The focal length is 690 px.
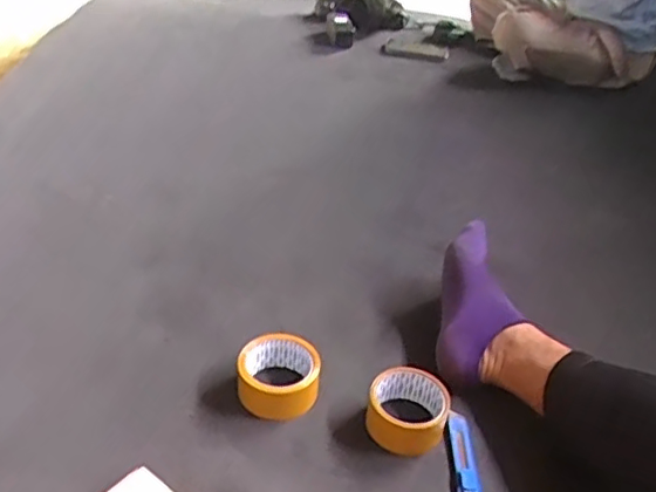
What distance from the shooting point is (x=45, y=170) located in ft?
3.806

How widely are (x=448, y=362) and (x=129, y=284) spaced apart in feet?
1.388

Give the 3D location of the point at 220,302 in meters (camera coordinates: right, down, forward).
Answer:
(-0.132, 0.070, 0.845)

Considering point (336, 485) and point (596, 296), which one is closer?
point (336, 485)

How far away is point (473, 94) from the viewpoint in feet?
3.349

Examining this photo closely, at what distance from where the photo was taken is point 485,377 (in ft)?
2.581

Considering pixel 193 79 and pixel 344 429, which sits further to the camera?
pixel 193 79

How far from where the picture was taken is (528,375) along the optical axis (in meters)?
0.769

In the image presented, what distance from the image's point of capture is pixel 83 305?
0.896 metres

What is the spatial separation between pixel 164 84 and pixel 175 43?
113 millimetres

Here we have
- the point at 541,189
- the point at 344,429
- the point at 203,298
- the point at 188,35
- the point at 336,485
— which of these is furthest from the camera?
the point at 188,35

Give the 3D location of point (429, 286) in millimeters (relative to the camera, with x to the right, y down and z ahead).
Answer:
(131, 52, 889)

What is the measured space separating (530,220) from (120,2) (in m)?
1.042

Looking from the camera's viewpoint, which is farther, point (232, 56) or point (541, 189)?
point (232, 56)

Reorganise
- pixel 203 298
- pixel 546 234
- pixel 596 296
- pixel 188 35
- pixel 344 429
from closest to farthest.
pixel 344 429
pixel 203 298
pixel 546 234
pixel 596 296
pixel 188 35

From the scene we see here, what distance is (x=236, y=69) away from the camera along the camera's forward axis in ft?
5.729

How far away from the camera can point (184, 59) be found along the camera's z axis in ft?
5.657

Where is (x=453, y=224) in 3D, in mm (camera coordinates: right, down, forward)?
(242, -42, 1323)

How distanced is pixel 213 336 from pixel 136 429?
0.141 metres

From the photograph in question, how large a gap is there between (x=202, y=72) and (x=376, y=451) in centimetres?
126.6

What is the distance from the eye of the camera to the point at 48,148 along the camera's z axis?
1192 millimetres

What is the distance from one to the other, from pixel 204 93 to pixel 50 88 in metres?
0.456

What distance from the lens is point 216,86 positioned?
1.775m
